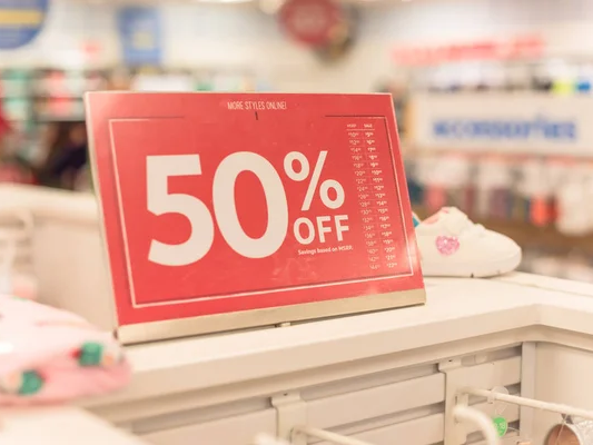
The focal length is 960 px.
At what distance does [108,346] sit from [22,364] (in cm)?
11

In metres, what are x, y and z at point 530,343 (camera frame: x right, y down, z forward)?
(0.44, 0.23, 1.79)

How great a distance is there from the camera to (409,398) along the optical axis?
161 centimetres

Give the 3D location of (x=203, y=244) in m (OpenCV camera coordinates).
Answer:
(-0.15, 0.03, 1.49)

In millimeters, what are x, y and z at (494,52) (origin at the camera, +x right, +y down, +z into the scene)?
(2644, -2265, 12801)

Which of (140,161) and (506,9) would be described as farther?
(506,9)

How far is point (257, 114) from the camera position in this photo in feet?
5.33

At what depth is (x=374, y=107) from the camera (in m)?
1.77

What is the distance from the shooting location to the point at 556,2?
12194 mm

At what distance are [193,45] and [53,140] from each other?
308 inches

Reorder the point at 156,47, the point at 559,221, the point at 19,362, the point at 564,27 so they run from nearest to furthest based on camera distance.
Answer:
1. the point at 19,362
2. the point at 559,221
3. the point at 564,27
4. the point at 156,47

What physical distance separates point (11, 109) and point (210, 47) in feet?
11.1

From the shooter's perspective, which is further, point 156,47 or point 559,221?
point 156,47

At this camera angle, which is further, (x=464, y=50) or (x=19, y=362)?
(x=464, y=50)

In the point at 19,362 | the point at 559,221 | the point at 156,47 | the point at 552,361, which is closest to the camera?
the point at 19,362

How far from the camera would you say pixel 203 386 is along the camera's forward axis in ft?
4.34

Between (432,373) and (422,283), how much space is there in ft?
0.54

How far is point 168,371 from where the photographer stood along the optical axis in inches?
50.9

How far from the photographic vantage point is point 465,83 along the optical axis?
12.1 m

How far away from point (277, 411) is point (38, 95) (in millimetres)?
13504

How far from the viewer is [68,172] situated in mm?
7678

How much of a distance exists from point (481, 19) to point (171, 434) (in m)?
12.7

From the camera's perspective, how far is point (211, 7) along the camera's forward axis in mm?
15511
